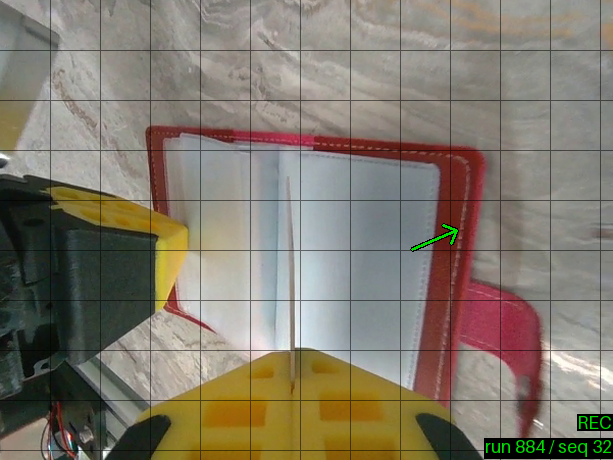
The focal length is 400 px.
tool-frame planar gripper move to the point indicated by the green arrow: right: 0.049m and up: 0.019m
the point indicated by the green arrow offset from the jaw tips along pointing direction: 0.036m
